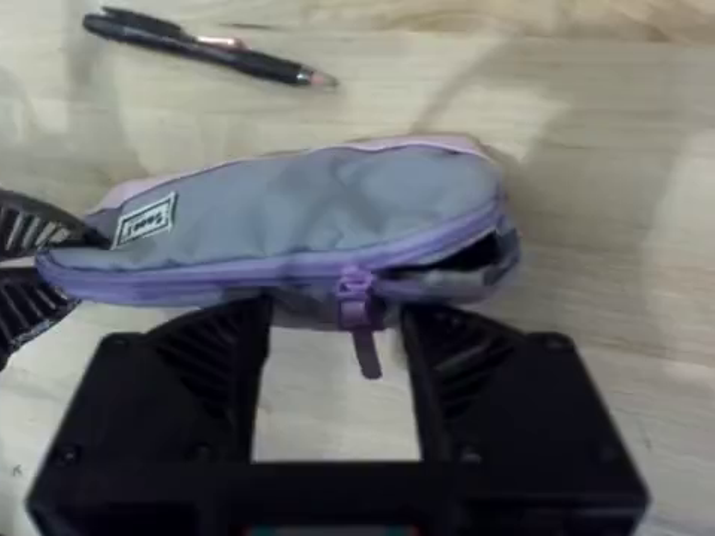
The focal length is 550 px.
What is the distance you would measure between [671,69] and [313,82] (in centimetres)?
15.7

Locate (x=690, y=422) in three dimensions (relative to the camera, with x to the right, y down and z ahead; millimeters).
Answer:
(156, 73, 266)

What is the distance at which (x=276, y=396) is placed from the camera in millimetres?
321

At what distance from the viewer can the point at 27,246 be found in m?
0.244

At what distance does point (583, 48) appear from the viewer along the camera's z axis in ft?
0.785

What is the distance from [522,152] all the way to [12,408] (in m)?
0.380

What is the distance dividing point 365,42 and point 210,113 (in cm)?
9.1

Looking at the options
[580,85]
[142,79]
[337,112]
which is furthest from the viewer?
[142,79]

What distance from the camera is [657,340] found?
0.261 metres

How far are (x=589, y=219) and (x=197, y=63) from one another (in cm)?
21.2

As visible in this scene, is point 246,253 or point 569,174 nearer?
point 246,253

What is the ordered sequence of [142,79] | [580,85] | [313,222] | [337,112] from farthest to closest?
[142,79] > [337,112] > [580,85] > [313,222]

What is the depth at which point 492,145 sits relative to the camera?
258mm

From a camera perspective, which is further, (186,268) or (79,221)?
(79,221)

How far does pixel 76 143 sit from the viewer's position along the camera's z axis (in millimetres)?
315

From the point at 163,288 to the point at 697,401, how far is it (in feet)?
0.812

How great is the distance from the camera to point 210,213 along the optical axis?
23.3 centimetres

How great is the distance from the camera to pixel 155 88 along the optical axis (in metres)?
0.294

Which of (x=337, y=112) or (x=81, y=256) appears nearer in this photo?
(x=81, y=256)

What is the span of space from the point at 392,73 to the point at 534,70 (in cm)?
6.4

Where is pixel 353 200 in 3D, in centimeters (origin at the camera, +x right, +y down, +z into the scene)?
(-0.2, -2.7, 21.9)

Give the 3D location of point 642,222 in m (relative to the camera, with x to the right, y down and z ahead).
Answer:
(0.127, -0.020, 0.250)

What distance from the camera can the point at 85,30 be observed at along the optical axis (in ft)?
0.972
